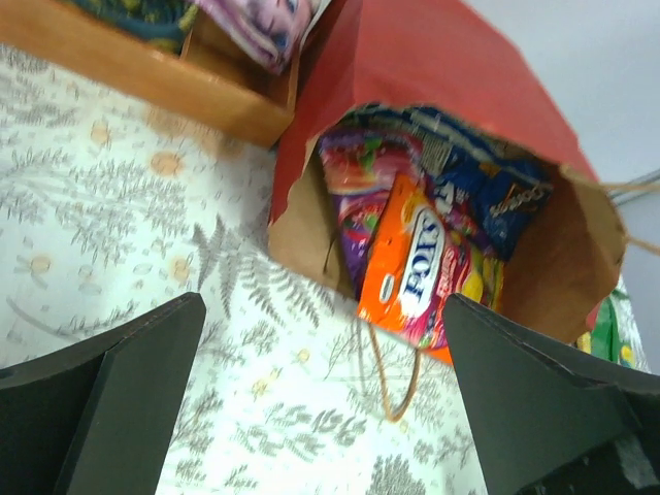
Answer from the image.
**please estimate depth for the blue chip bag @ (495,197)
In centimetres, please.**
42.9

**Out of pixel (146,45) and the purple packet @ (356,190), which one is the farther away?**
purple packet @ (356,190)

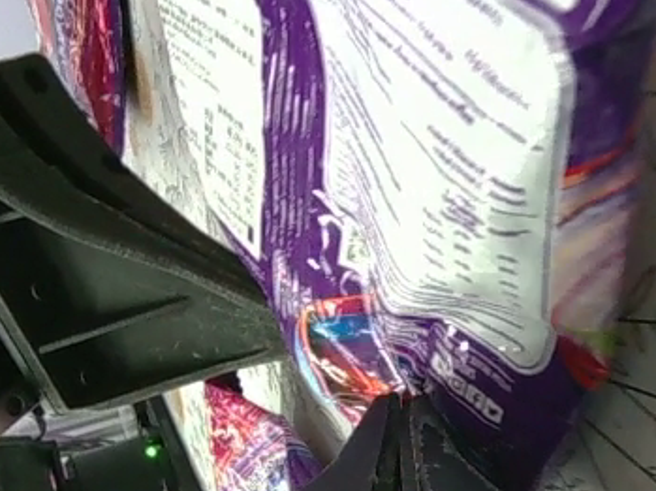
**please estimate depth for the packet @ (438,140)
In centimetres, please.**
9.6

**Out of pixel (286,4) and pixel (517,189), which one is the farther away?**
pixel (286,4)

